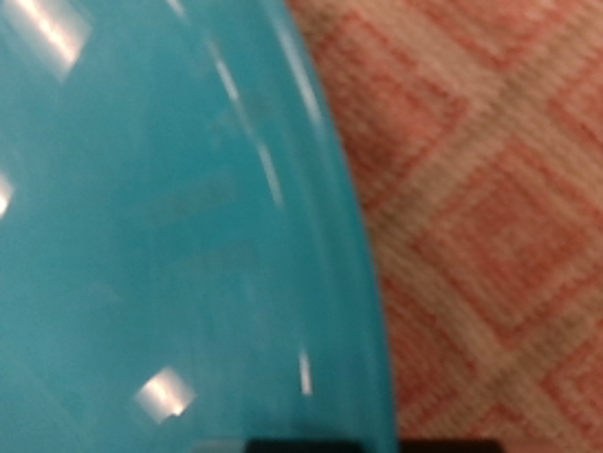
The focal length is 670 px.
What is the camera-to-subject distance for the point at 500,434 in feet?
0.255

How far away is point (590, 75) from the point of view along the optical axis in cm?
6.6

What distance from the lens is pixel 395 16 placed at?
7.2cm

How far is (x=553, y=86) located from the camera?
0.068m

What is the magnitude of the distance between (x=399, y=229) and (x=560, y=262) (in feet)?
0.058

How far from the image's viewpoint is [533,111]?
69mm

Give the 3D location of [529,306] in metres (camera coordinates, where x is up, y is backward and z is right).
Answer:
(-0.009, -0.073, 0.025)

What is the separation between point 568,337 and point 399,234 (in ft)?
0.070

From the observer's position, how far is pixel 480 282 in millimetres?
75

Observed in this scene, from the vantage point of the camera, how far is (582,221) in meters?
0.069

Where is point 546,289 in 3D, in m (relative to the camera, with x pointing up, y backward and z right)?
(-0.007, -0.072, 0.026)

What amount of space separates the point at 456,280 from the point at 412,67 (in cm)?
2.4

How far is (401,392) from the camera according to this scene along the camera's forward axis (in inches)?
3.22

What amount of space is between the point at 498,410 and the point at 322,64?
0.044m

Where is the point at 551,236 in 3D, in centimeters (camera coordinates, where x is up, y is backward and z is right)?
(-0.1, -7.1, 2.6)

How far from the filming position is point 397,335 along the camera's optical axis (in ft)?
0.265

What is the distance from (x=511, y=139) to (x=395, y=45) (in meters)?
0.016
